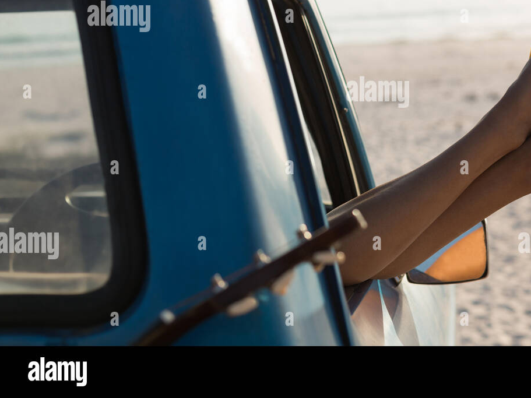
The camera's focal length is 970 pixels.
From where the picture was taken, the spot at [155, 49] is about 95 cm away.
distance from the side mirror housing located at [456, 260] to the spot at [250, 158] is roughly 65 cm
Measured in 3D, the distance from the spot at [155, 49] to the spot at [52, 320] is 28 cm.
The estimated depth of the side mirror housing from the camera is 153 cm.
